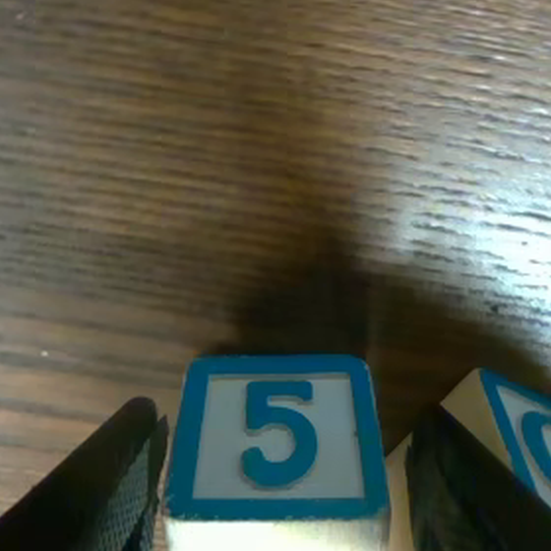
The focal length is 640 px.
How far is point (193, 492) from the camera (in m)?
0.078
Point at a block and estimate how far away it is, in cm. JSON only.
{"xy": [276, 489], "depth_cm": 7.9}
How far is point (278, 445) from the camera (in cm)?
8.5
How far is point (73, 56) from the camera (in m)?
0.082
